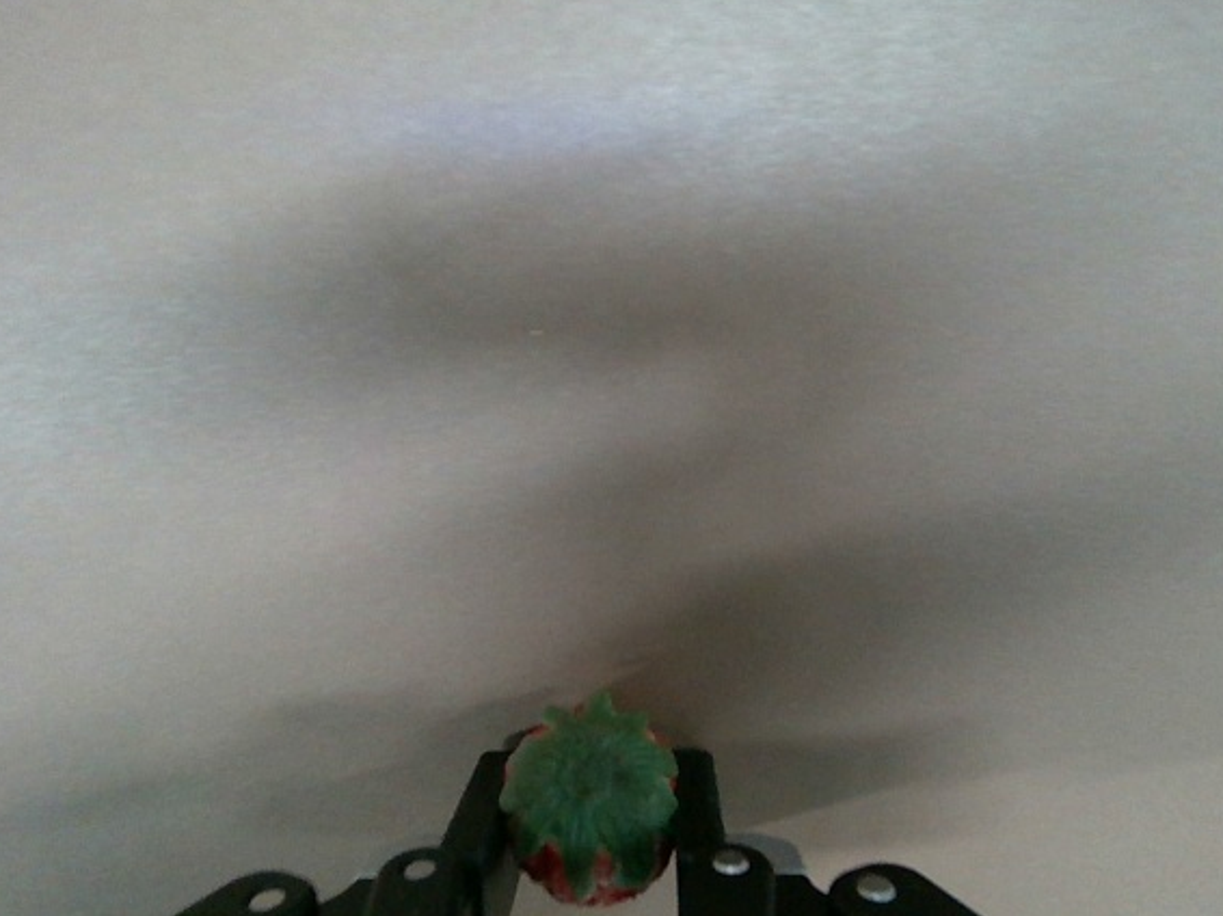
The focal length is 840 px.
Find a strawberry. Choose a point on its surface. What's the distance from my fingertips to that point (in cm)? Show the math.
Where the fingertips would meet: pixel (596, 796), depth ≈ 16.4 cm
Strawberry: pixel (586, 800), depth ≈ 13.0 cm
Forward = object depth − fingertip depth = 13.0 − 16.4 = -3.4 cm
Right of the fingertips ≈ 0.1 cm
Down from the fingertips ≈ -1.1 cm
Straight-line distance = √(forward² + right² + down²) = √((-3.4)² + 0.1² + (-1.1)²) = 3.6 cm
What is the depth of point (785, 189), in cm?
12.0
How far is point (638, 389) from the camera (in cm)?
13.1
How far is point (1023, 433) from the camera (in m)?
0.129
